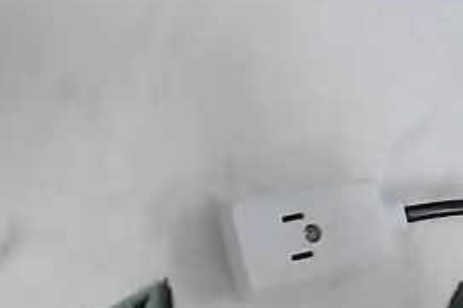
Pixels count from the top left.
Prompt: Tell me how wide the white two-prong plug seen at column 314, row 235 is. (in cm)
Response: Around 2.8 centimetres, I'd say.

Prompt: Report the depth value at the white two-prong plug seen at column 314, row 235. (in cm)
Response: About 25.2 centimetres from the camera.

